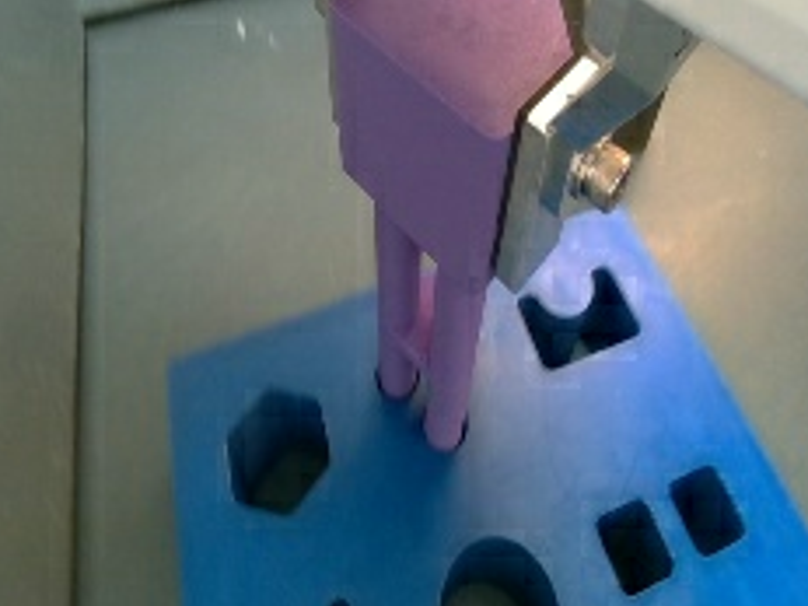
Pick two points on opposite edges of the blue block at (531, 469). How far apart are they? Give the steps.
Physical span: about 23.4 cm
Edges: (176, 469), (767, 469)
Span in the image = 767 - 176 = 591 px
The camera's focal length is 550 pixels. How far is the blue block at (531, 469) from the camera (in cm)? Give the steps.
Distance from the camera = focal length * physical span / span in the image = 550 * 23.4 / 591 = 21.8 cm
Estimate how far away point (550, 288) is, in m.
0.26
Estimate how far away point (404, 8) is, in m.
0.13
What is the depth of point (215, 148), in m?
0.37
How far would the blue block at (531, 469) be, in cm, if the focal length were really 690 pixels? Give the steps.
Distance from the camera = focal length * physical span / span in the image = 690 * 23.4 / 591 = 27.3 cm
